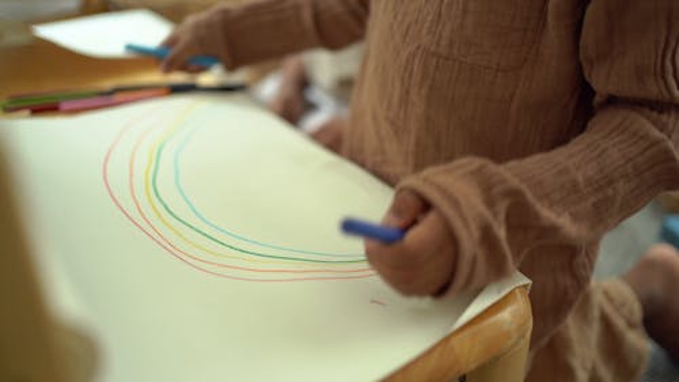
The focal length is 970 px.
Query: I want to know how far the blue marker at 166,52 is from the camera. Reply in plain English.
Result: About 1342 millimeters from the camera.
Query: I want to know how far the white paper at 107,33 is from the camera. Reply in plain English.
Result: About 1477 millimeters from the camera.
Query: I want to know how far point 59,144 is from the camera. Reply in plain English.
Result: About 1152 millimeters from the camera.
Query: I want to know how far point 318,248 is from the camera. Reply in plain English.
Result: About 984 millimeters from the camera.
Query: I want to know how far point 471,98 is from the camera. Reply in plain English.
Result: About 1040 millimeters from the camera.
Query: I want to know how far point 112,197 is from the camera. Reply in plain English.
Result: About 1046 millimeters from the camera.
